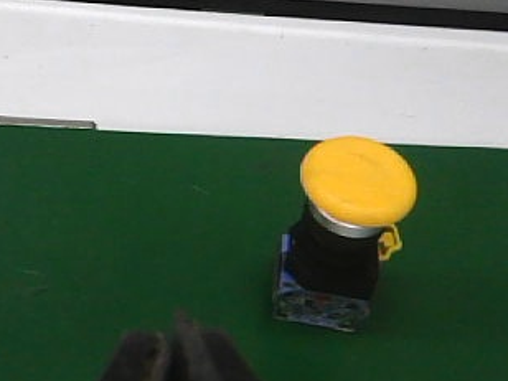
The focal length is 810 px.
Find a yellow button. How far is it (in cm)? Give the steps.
Position in the image: (358, 180)
Edge pixels: (301, 180), (414, 180)
Span in pixels = 414 − 301 = 113 px
Actual span ≈ 3.8 cm
Depth = focal length × actual span ÷ span in pixels = 810 × 3.8 ÷ 113 = 27.2 cm
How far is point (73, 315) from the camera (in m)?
0.310
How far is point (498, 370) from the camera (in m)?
0.307
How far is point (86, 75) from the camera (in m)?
0.500
